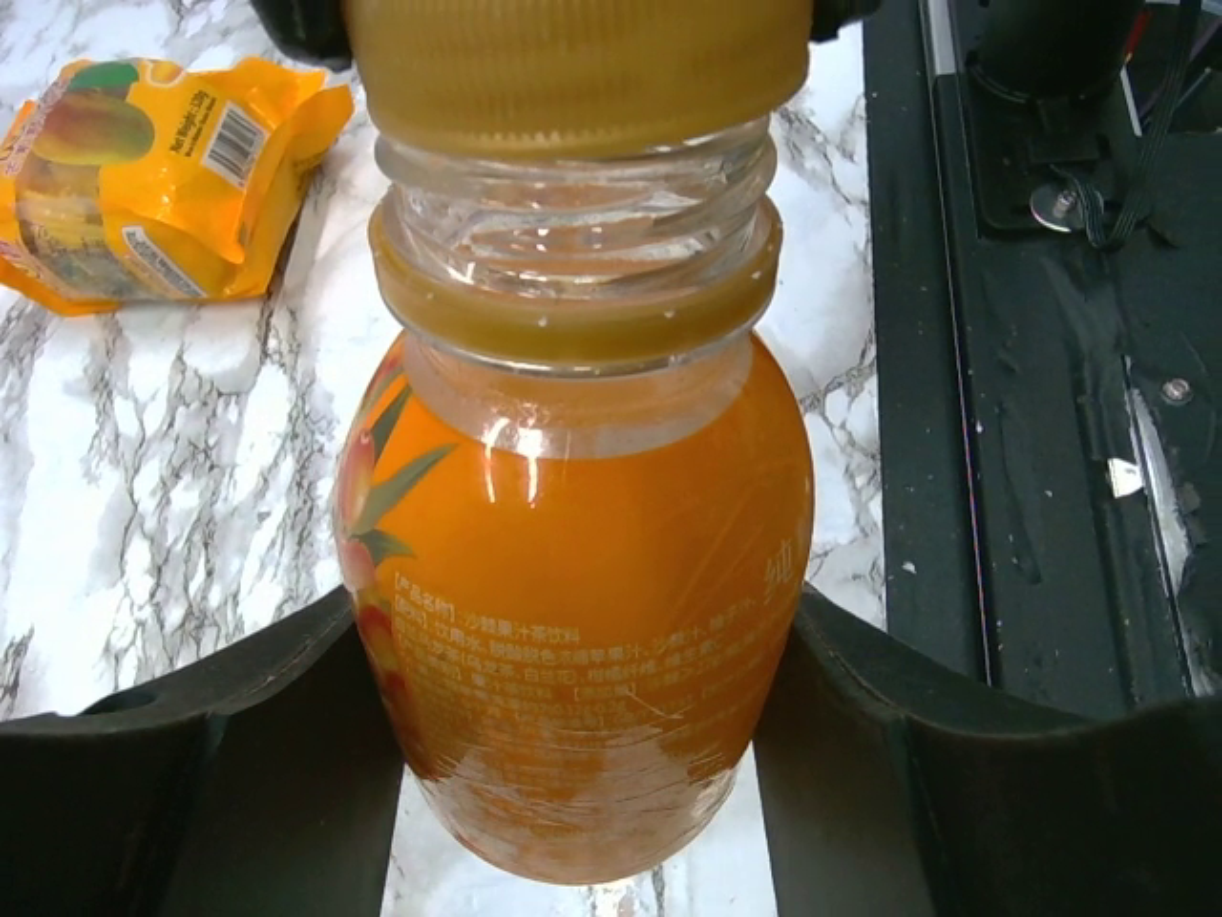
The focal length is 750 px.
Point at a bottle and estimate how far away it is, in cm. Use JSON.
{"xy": [575, 488], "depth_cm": 7.1}
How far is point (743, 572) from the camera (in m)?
0.08
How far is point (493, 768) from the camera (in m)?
0.09
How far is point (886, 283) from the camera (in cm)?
34.4
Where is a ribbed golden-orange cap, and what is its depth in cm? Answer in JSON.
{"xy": [468, 77], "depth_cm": 5.0}
